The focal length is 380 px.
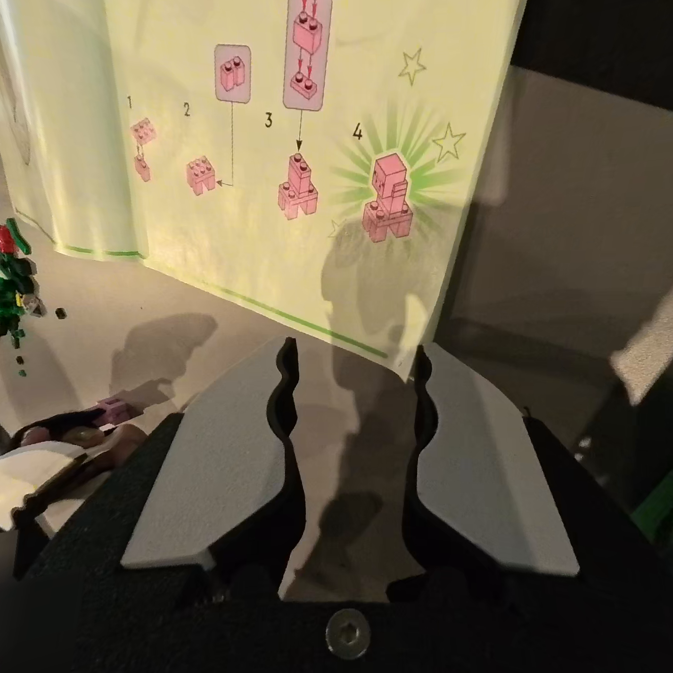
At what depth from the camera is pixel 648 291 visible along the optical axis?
0.11 metres

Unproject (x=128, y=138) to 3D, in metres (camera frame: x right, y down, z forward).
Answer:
(-0.111, -0.104, 0.221)

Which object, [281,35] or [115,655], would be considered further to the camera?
[281,35]

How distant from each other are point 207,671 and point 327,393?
0.15 meters

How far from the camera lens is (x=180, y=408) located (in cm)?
27.5

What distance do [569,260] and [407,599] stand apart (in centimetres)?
17.6

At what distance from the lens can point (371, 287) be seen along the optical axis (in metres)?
0.16

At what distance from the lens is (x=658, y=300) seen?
0.11 m

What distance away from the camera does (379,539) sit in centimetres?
19.1

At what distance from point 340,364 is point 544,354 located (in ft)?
0.29

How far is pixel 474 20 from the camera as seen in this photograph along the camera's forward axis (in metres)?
0.12

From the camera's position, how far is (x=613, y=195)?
107 millimetres

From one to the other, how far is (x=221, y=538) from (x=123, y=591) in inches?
0.60

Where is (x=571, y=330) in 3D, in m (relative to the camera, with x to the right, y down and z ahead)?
(0.076, -0.001, 0.120)

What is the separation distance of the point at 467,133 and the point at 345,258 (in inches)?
2.43

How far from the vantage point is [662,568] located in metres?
0.06

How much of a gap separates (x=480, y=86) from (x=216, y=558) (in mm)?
140

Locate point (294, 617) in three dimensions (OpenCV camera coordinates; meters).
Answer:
(-0.006, 0.038, 0.048)

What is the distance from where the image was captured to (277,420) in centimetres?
9.3
